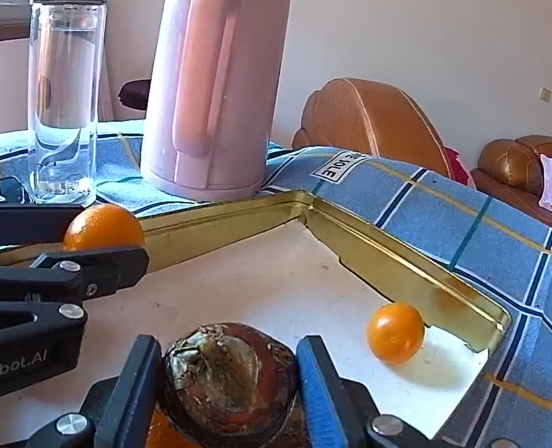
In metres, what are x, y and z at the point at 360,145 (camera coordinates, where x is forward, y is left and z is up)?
(1.276, -0.272, 0.249)

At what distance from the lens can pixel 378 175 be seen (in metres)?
0.406

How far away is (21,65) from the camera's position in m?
1.307

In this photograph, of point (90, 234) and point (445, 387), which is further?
point (445, 387)

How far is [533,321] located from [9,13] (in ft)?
6.403

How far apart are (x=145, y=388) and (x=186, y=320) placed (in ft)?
0.456

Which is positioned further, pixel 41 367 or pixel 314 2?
pixel 314 2

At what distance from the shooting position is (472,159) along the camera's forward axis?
2480mm

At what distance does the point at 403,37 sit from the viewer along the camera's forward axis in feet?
7.178

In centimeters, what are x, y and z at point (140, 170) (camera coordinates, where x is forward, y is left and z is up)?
(43.3, 14.9, 6.0)

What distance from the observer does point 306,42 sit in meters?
2.227

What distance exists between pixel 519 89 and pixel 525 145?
1.245 ft

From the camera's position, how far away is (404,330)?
8.63 inches

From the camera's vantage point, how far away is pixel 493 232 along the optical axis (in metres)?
0.347

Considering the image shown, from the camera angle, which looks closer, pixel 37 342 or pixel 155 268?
pixel 37 342

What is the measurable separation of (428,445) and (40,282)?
11.1cm

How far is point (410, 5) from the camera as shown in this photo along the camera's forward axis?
2.096 meters
